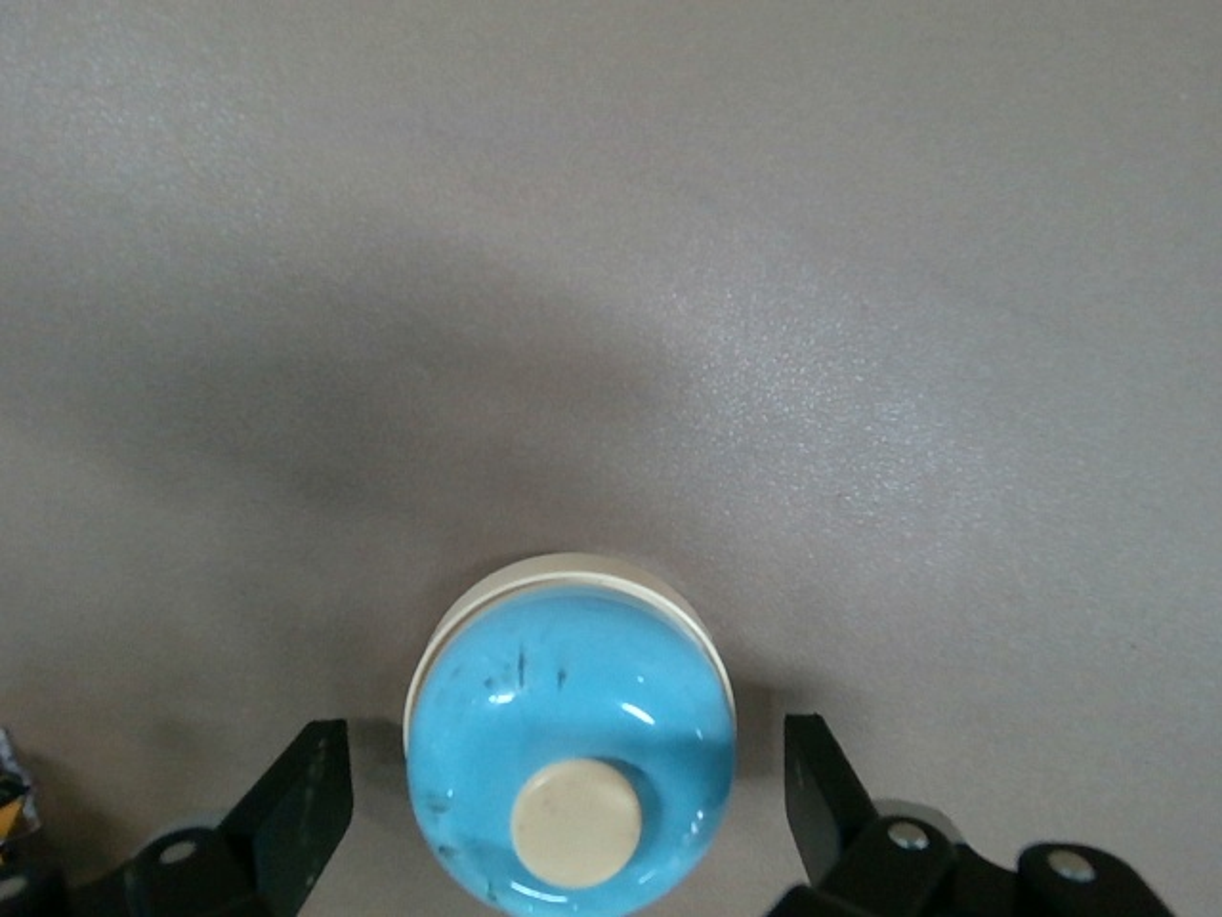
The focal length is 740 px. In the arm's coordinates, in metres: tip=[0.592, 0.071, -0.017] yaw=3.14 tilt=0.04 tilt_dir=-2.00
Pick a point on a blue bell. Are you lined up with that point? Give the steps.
Blue bell: pixel (569, 719)
Spot straight below the gripper: (566, 730)
Offset right in the image ≈ 0.003 m
Offset up in the image ≈ 0.023 m
Image right, in the arm's axes = (cos(yaw), sin(yaw)) = (cos(3.14), sin(3.14)) = (-1.000, 0.002)
Image up, in the arm's axes = (-sin(yaw), cos(yaw)) = (-0.002, -1.000)
Move = offset right × image right + offset up × image up = 0.003 × (-1.000, 0.002) + 0.023 × (-0.002, -1.000) = (-0.003, -0.023) m
Goal = tip + move = (0.592, 0.071) + (-0.003, -0.023) = (0.589, 0.048) m
Length of the move = √((-0.003)² + (-0.023)²) = 0.023 m
Lined up (within 0.02 m)? 0.023 ≥ 0.02, so no
